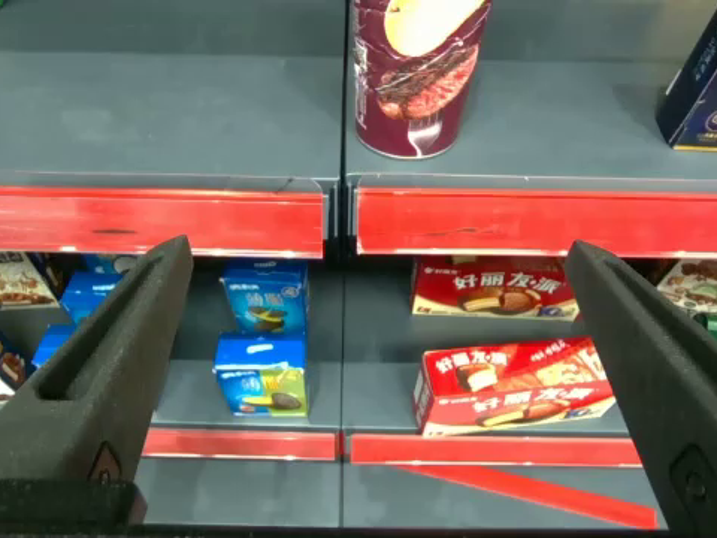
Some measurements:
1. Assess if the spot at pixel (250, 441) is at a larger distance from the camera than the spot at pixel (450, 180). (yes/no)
Yes
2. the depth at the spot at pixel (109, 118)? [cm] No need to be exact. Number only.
32
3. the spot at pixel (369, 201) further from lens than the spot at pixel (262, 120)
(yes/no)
No
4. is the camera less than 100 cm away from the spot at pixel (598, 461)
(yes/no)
Yes
